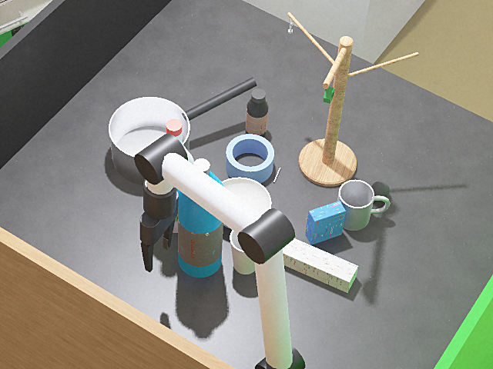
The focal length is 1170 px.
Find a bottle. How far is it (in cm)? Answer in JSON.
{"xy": [256, 114], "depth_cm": 250.0}
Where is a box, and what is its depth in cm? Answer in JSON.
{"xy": [325, 222], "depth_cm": 236.1}
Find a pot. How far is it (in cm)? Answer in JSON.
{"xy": [151, 124], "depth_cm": 257.4}
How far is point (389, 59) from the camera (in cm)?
376.7
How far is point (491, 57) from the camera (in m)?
3.79
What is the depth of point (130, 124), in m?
2.55
